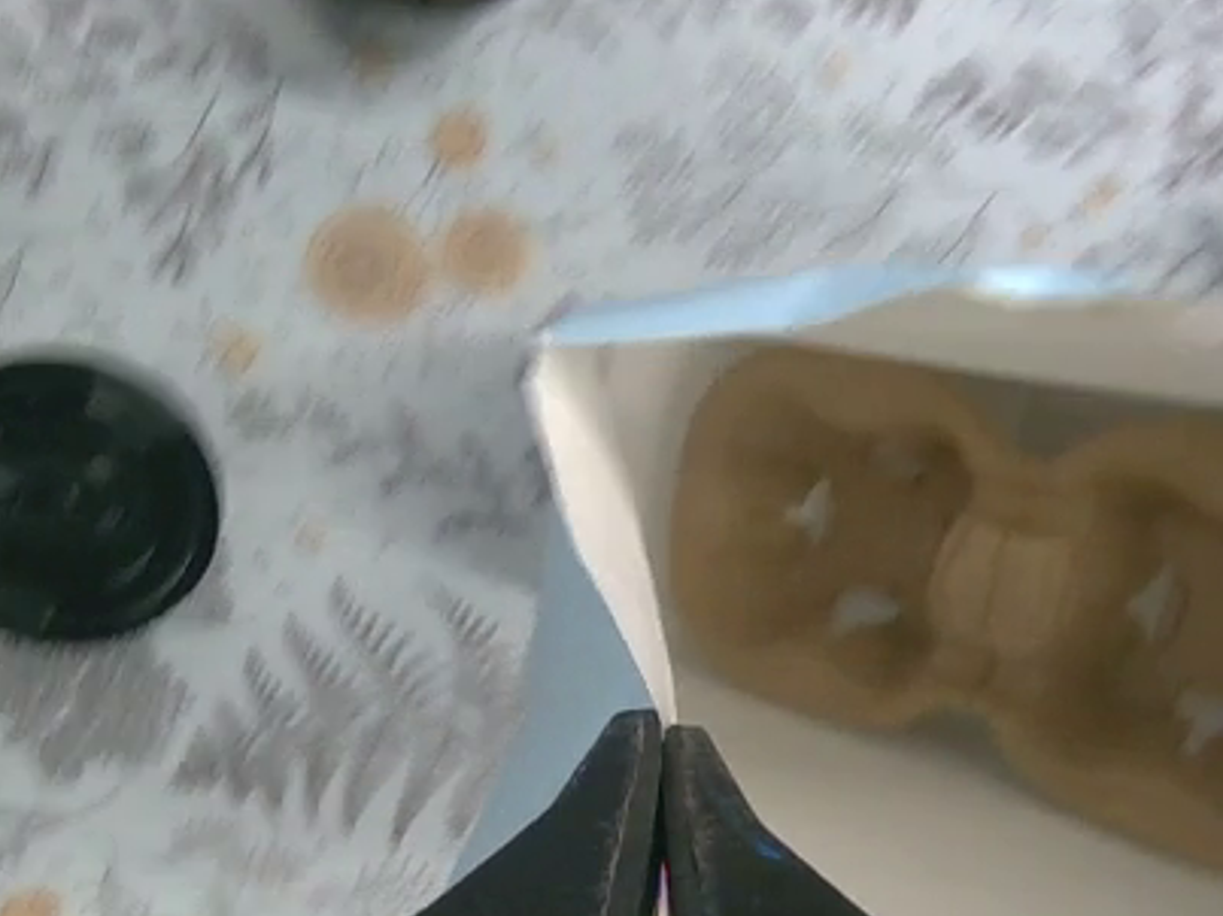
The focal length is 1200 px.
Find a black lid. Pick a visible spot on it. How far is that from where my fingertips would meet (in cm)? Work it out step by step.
Where the fingertips would meet: pixel (660, 746), depth ≈ 14.9 cm
Black lid: pixel (50, 486), depth ≈ 36.6 cm
Forward = object depth − fingertip depth = 36.6 − 14.9 = 21.7 cm
Right of the fingertips ≈ -19.1 cm
Down from the fingertips ≈ -5.4 cm
Total distance = √(forward² + right² + down²) = √(21.7² + (-19.1)² + (-5.4)²) = 29.4 cm
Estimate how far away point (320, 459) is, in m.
0.412
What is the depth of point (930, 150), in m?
0.469
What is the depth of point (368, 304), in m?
0.410
